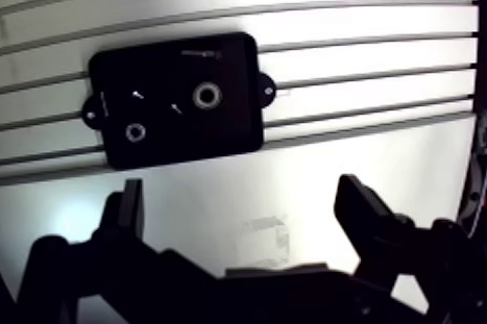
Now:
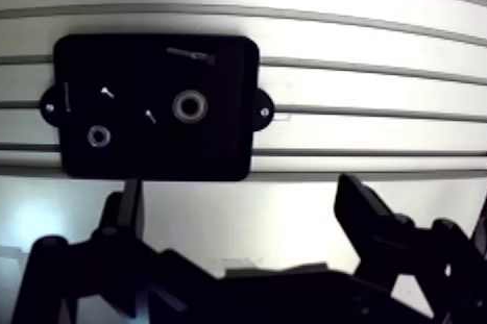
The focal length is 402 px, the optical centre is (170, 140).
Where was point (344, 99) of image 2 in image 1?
[333, 70]
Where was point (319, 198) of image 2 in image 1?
[326, 156]
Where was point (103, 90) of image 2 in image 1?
[134, 93]
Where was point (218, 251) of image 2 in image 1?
[248, 213]
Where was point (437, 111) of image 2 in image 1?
[415, 67]
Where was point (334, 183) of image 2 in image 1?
[336, 142]
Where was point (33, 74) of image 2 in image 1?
[72, 89]
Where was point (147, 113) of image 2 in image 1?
[173, 106]
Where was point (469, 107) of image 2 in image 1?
[444, 59]
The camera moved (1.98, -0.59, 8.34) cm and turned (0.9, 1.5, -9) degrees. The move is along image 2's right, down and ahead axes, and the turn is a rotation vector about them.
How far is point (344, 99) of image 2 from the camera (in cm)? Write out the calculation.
Match in image 1: (333, 70)
Lens distortion: too large to triangulate
Estimated depth ~ 40.7 cm
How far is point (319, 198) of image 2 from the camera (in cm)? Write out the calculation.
Match in image 1: (326, 156)
Lens distortion: too large to triangulate
Estimated depth ~ 44.5 cm
